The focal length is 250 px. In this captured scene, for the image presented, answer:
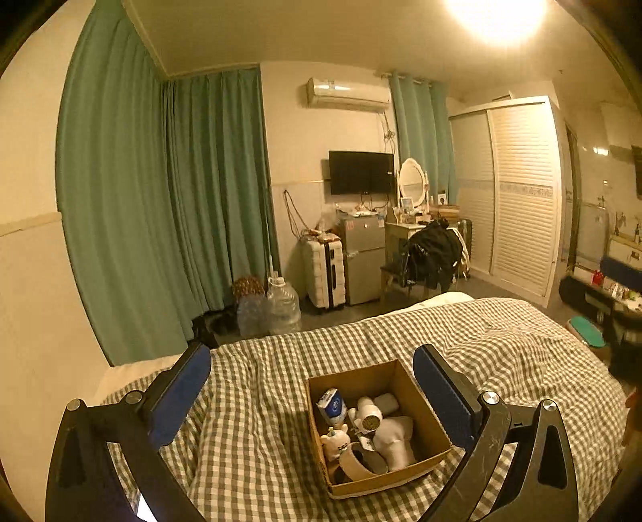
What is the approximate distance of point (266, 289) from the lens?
247.6 cm

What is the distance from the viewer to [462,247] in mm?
1465

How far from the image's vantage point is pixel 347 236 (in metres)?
2.098

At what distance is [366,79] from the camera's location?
2.085 meters

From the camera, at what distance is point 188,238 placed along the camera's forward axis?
2.091 metres

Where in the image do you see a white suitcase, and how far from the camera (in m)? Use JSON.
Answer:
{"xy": [325, 273], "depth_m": 2.086}

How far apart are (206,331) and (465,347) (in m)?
1.957

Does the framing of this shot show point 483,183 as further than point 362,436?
Yes

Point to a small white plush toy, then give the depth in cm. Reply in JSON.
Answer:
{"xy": [337, 439], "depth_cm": 34.4}

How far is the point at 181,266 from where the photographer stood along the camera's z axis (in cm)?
204.6

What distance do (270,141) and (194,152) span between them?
741 millimetres

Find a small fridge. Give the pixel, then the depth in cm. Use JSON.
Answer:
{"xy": [363, 261], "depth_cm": 219.5}

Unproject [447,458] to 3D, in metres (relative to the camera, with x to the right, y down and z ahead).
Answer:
(0.237, 0.319, 0.291)

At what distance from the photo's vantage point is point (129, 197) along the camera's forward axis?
3.454 feet

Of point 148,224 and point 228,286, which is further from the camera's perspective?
point 228,286

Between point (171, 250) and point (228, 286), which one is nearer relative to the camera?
point (171, 250)

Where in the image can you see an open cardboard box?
(384, 484)

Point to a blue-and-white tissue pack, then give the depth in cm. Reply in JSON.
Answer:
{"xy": [332, 406], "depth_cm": 41.0}

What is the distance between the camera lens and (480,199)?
2.324 m

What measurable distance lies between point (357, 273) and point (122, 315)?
185.5 centimetres

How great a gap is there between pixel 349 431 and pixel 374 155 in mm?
2499

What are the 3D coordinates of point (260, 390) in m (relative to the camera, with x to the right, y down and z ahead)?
(-0.109, 0.244, 0.477)

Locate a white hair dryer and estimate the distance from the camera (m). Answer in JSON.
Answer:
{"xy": [370, 418], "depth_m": 0.362}
